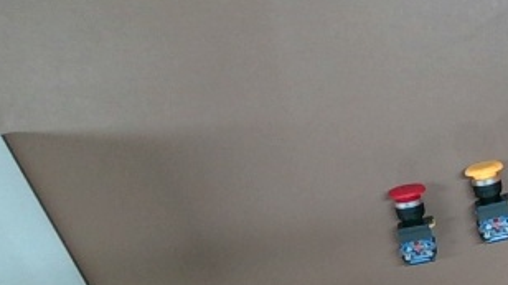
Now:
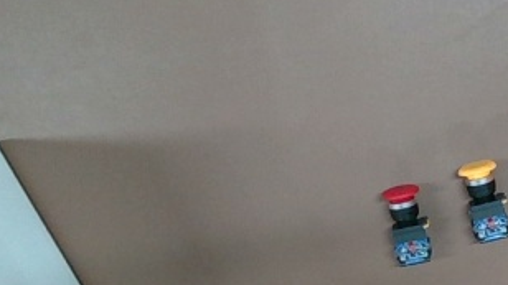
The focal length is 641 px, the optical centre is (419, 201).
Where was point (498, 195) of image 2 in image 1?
[505, 195]
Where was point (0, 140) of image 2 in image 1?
[6, 133]
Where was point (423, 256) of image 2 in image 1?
[428, 255]
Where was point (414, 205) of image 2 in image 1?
[420, 204]
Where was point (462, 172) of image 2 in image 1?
[469, 172]
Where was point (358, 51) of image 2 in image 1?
[367, 50]
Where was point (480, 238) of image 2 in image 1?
[486, 238]
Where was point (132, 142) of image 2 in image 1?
[138, 137]
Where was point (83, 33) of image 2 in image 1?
[91, 27]
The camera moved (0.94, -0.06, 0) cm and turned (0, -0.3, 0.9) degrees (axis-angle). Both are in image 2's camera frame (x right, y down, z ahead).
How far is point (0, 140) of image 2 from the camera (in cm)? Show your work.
In image 1: (6, 133)
Lens distortion: too large to triangulate
Depth by eye ≈ 65.6 cm
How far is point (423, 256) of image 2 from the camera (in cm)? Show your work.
In image 1: (428, 255)
Lens distortion: small
Corrected for the turn = (428, 255) rotated by (0, 0.3, -0.9) degrees = (432, 255)
Disparity in x = 432 − 423 = 9 px, too small to triangulate
Depth by eye ≈ 64.0 cm
